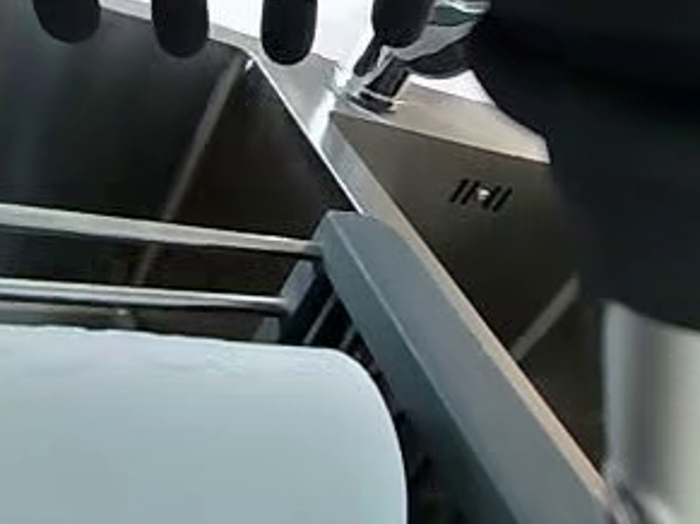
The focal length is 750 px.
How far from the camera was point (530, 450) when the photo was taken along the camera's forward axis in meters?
0.205

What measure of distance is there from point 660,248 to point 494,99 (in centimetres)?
1.9

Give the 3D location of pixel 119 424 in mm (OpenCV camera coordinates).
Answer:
(-51, 36, 169)

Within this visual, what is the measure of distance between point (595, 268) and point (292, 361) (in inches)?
5.25

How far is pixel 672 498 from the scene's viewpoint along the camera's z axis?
3.04 inches

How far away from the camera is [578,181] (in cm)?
6.4

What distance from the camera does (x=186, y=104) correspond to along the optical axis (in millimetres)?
436

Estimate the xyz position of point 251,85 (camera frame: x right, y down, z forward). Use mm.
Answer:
(-58, -106, 439)

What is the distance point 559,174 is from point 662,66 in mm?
14

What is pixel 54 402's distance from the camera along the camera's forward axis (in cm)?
15.2

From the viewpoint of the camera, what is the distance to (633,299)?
68 millimetres

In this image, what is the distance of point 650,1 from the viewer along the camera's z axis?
0.169 feet

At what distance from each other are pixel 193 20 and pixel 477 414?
12.5 cm

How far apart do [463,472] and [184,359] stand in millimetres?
77

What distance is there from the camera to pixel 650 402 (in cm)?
7.3

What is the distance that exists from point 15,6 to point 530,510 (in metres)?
0.304

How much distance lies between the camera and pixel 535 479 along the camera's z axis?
0.199m

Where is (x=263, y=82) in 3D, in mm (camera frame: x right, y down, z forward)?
(-50, -105, 430)
